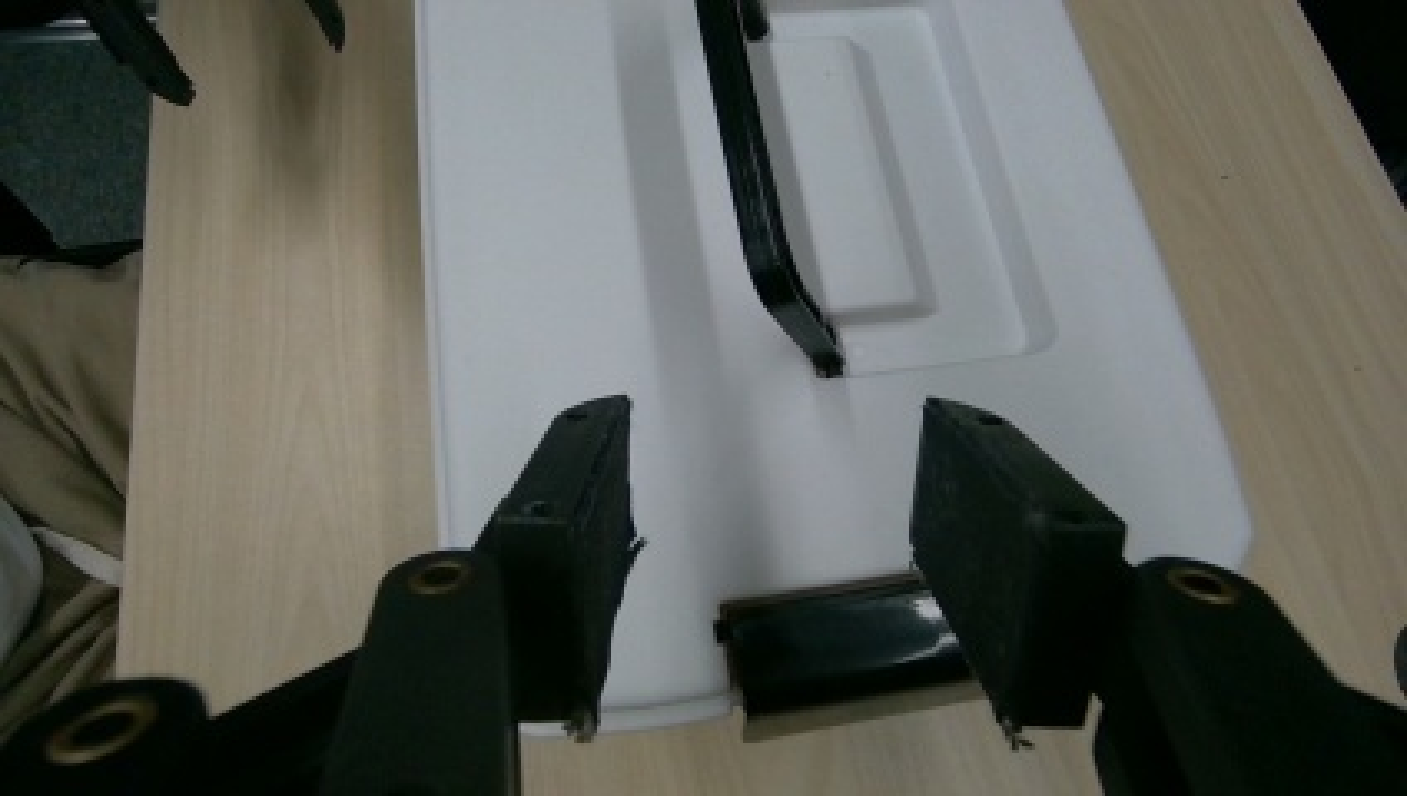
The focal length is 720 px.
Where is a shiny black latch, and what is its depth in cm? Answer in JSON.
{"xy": [847, 645], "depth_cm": 14.3}
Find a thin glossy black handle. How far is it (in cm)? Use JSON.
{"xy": [764, 213], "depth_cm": 12.9}
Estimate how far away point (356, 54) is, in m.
0.356
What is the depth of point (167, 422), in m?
0.297
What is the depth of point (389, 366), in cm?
30.8
